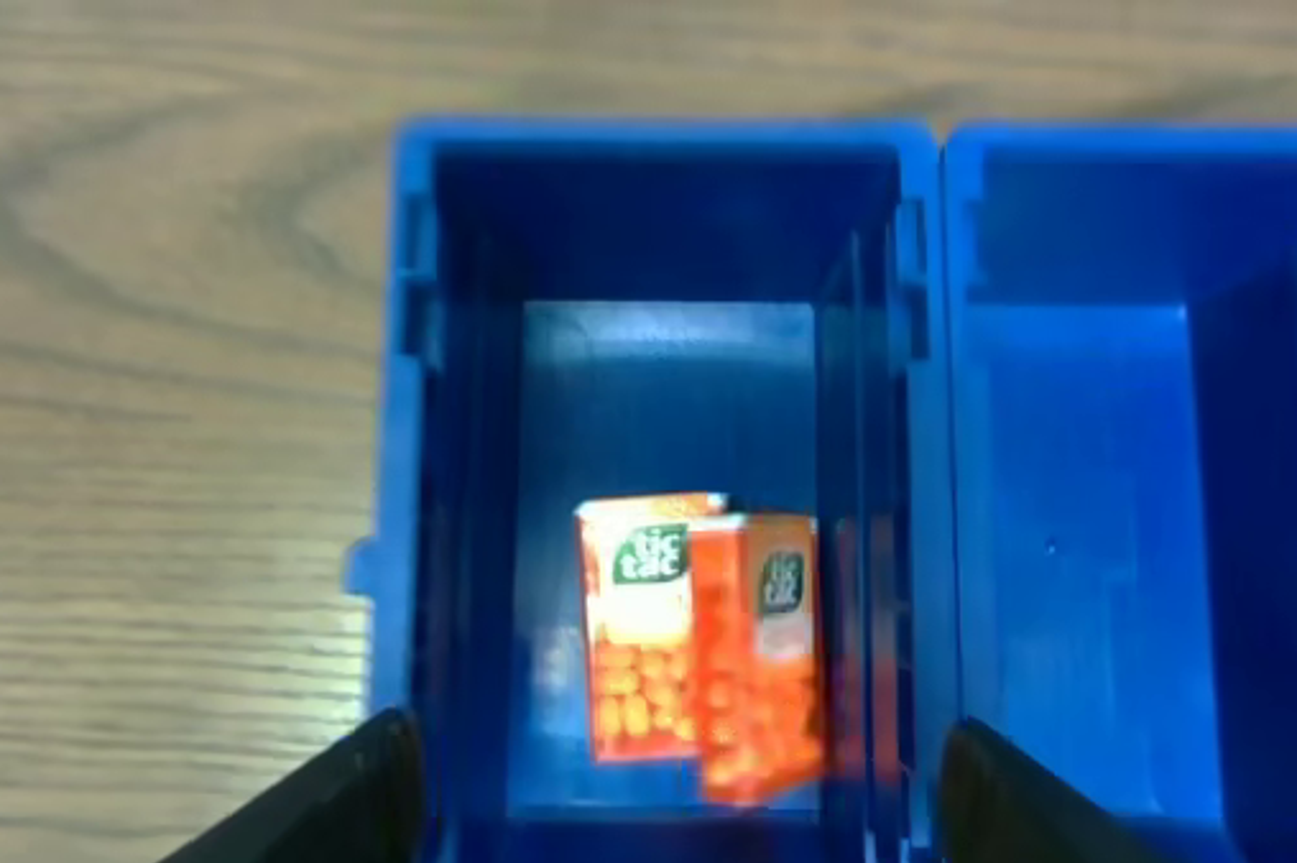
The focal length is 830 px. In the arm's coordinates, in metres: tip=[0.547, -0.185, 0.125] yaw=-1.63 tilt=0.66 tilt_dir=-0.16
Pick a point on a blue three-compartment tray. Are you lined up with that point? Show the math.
Blue three-compartment tray: pixel (1086, 353)
Going straight down, the gripper lands at: (656, 694)
Offset right in the picture: about 0.113 m
Offset up in the picture: about 0.090 m
Picture right, in the arm's axes = (cos(yaw), sin(yaw)) = (cos(-1.63), sin(-1.63)) = (-0.059, -0.998)
Picture up, in the arm's axes = (-sin(yaw), cos(yaw)) = (0.998, -0.059)
Move = offset right * picture right + offset up * picture up = 0.113 * (-0.059, -0.998) + 0.090 * (0.998, -0.059) = (0.083, -0.118) m
Goal = tip + move = (0.547, -0.185) + (0.083, -0.118) = (0.630, -0.303) m
Distance to move = sqrt(0.083^2 + (-0.118)^2) = 0.144 m
Lined up (within 0.02 m)? 0.144 >= 0.02, so no
